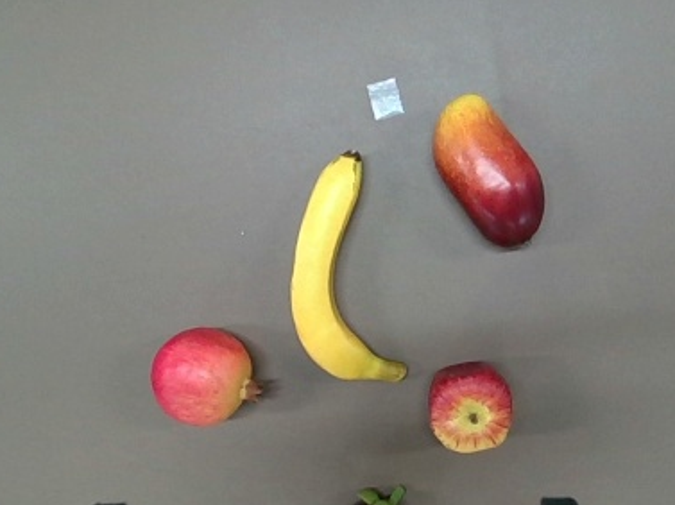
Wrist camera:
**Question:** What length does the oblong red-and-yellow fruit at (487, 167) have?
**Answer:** 4.6in

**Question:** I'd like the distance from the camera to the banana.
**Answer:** 21.8in

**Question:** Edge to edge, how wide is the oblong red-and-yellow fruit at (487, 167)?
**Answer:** 2.3in

